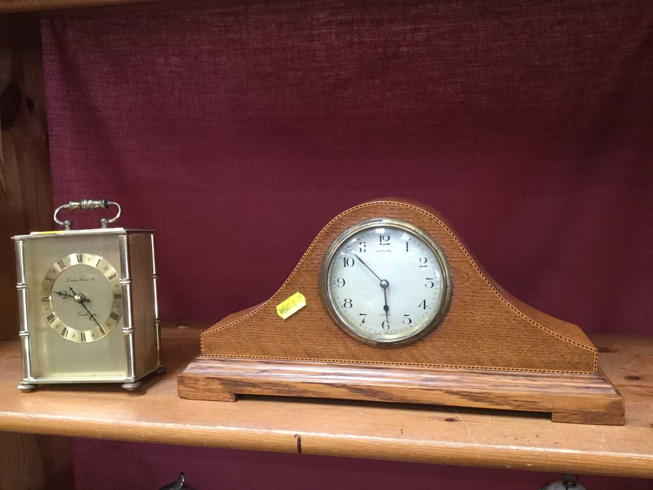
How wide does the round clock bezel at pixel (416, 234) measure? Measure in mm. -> 99mm
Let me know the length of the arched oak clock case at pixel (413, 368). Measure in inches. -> 11.4in
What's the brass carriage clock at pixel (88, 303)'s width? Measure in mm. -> 113mm
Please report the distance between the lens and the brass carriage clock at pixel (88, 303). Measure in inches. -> 23.4in
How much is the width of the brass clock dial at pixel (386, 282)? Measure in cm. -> 10.0cm
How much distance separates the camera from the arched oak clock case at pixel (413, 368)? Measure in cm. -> 54.6cm
